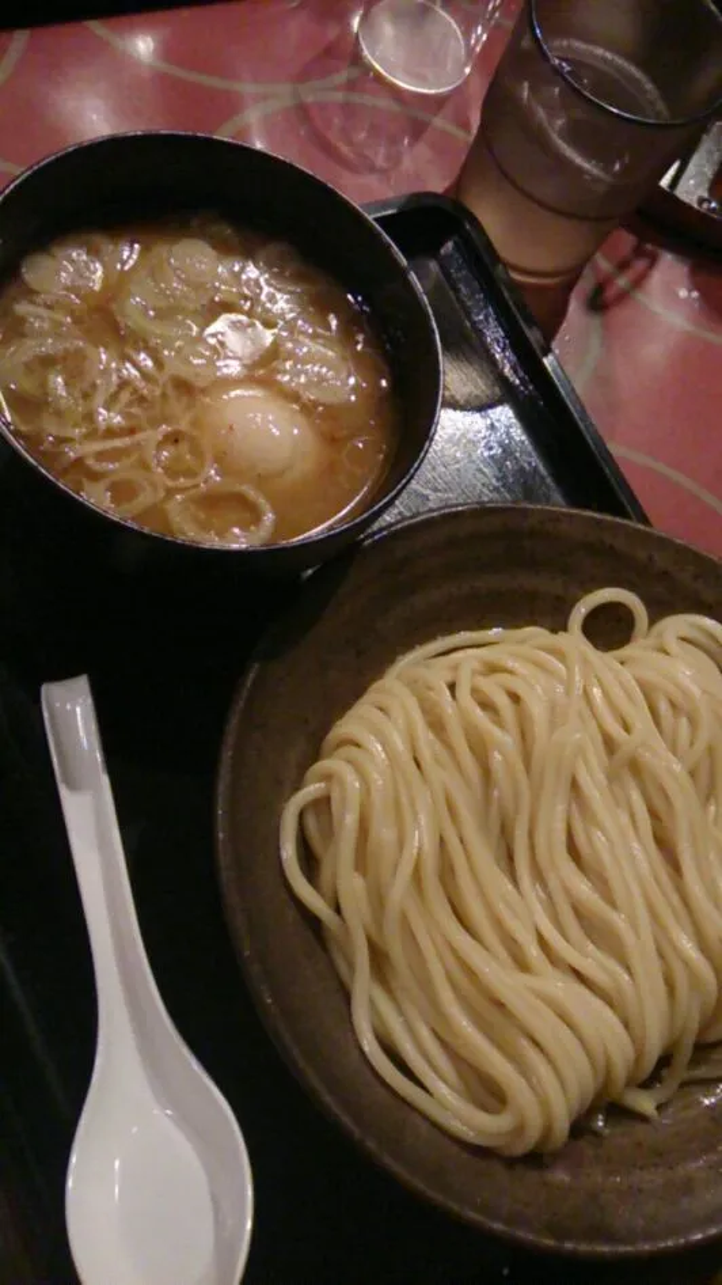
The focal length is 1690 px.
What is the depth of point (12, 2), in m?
0.60
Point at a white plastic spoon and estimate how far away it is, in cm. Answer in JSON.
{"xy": [140, 1072], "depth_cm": 42.1}
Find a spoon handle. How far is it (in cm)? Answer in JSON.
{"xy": [98, 855], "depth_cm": 43.9}
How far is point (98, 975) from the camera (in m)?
0.43
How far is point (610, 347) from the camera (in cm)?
65.4
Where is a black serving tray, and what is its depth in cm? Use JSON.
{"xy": [497, 381], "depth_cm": 56.7}
